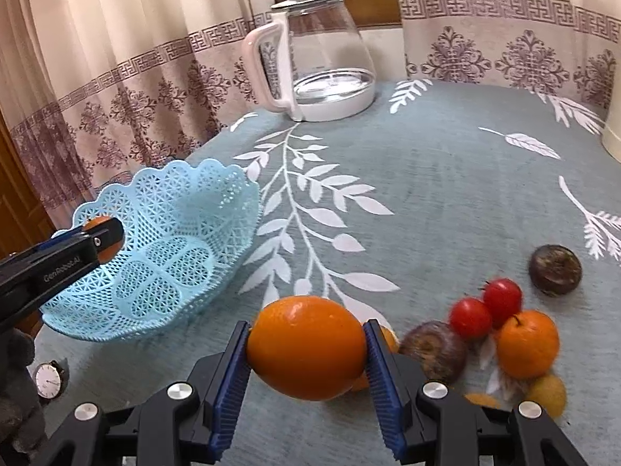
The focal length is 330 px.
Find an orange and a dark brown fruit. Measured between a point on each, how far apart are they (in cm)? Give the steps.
Orange: pixel (305, 346), depth ≈ 9.7 cm
Dark brown fruit: pixel (555, 270), depth ≈ 17.5 cm
Difference in the image plane ≈ 17.0 cm
Depth difference = 17.5 - 9.7 = 7.8 cm
Total distance = √(difference in the image plane² + depth difference²) = √(17.0² + 7.8²) = 18.7 cm
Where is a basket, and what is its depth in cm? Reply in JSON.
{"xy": [191, 222], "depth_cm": 31.8}
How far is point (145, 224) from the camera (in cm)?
31.8
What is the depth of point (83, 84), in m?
0.872
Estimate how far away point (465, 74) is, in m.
0.507
